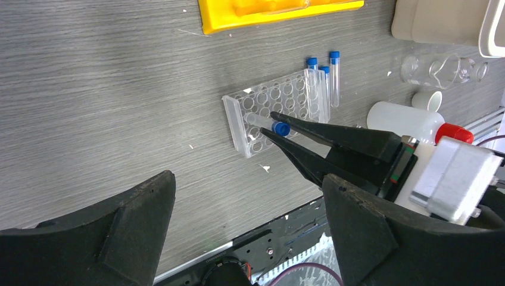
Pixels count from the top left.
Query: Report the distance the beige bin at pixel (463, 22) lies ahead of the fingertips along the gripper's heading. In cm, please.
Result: Roughly 23.7 centimetres
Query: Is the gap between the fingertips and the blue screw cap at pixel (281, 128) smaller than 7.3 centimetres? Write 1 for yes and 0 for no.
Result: 0
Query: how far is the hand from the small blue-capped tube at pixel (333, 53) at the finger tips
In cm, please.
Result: Roughly 28.4 centimetres
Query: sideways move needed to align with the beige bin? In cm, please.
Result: 26.5 centimetres right
